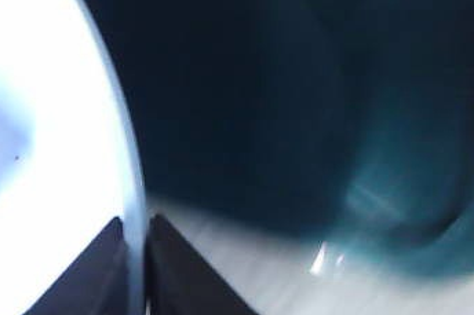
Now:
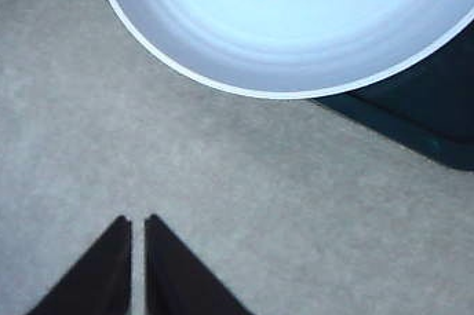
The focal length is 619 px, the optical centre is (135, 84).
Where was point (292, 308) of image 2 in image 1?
out of view
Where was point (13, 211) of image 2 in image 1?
out of view
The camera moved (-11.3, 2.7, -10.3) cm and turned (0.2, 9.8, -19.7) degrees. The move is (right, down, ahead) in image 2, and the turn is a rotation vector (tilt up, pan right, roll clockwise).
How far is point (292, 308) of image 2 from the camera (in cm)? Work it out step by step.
Same point in image 1: out of view, so can't triangulate
Estimated depth ≈ 28.9 cm
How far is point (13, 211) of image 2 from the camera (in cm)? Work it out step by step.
Same point in image 1: out of view, so can't triangulate
Estimated depth ≈ 34.2 cm
